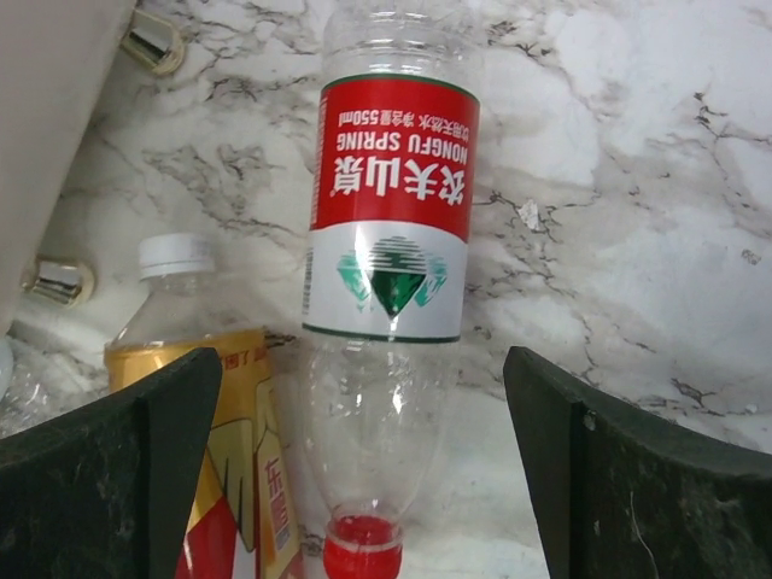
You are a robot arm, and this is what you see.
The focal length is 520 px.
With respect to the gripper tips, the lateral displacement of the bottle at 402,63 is 0.6 inches right.
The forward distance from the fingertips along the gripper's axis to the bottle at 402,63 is 3.7 inches.
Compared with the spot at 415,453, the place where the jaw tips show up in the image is higher.
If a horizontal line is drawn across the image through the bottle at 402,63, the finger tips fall below it.
